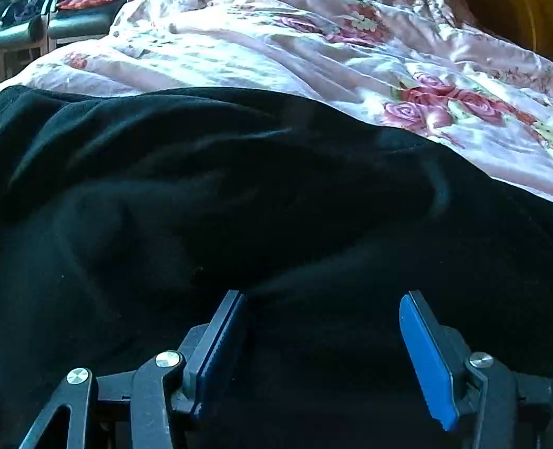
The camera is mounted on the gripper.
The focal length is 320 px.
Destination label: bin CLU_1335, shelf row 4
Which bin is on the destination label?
The destination label gives bin CLU_1335.
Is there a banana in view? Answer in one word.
No
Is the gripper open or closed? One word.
Open
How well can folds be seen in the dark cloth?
The dark cloth is so deeply shaded that its folds show only faintly.
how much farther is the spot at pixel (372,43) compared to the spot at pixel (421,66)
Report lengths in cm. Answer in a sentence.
I'd say 6.8 cm.
